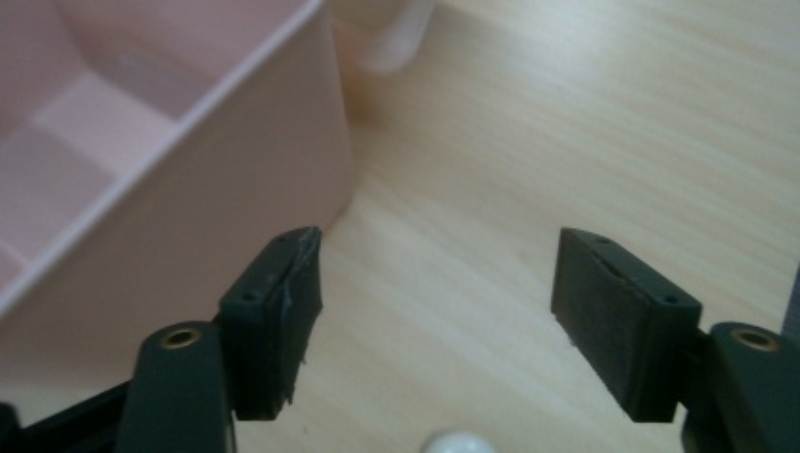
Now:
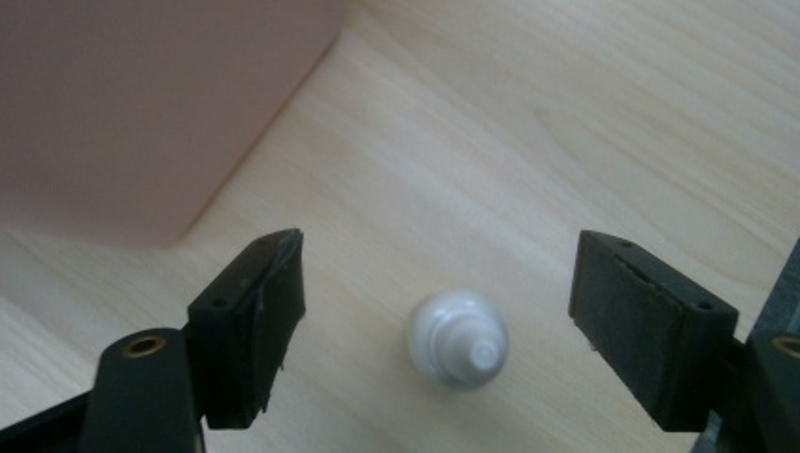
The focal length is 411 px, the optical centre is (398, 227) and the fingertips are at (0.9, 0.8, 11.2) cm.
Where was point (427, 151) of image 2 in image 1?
[429, 294]
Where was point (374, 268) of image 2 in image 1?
[384, 404]
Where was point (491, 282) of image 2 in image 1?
[493, 417]
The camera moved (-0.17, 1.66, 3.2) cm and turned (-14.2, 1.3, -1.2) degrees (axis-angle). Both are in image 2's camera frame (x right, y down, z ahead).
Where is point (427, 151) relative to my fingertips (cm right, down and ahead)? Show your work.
Match in image 1: (429, 294)
Lens distortion: small
Corrected for the turn = (429, 294) rotated by (14.2, -1.3, 1.2) degrees = (419, 192)
Parallax in y = 192 - 151 = 41 px
Pixels from centre = 192 - 227 = -35 px
Depth = (focal length * move down - pixels from centre * move ahead) / parallax = (411 * 1.66 - (-35) * 3.2) / 41 = (682.26 - (-112)) / 41 = 794.26 / 41 = 19.4 cm
Right of the camera = (x - centre x) * depth / focal length = (427 - 398) * 19.4 / 411 = 1.4 cm
Down from the camera = (y - centre y) * depth / focal length = (151 - 227) * 19.4 / 411 = -3.6 cm
Offset = (right, down, depth) - fingertips = (1.4, -3.6, 19.4) - (0.9, 0.8, 11.2) = (0.5, -4.4, 8.2) cm
Between the fingers? no
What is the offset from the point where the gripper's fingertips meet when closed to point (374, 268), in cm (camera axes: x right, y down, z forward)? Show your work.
Match in image 1: (384, 404)
Lens distortion: small
Corrected for the turn = (384, 404) rotated by (14.2, -1.3, 1.2) degrees = (373, 293)
Parallax in y = 293 - 268 = 25 px
Pixels from centre = 293 - 227 = 66 px
Depth = (focal length * move down - pixels from centre * move ahead) / parallax = (411 * 1.66 - 66 * 3.2) / 25 = (682.26 - 211.2) / 25 = 471.06 / 25 = 18.8 cm
Right of the camera = (x - centre x) * depth / focal length = (374 - 398) * 18.8 / 411 = -1.1 cm
Down from the camera = (y - centre y) * depth / focal length = (268 - 227) * 18.8 / 411 = 1.9 cm
Offset = (right, down, depth) - fingertips = (-1.1, 1.9, 18.8) - (0.9, 0.8, 11.2) = (-2.0, 1.1, 7.6) cm
Between the fingers? no
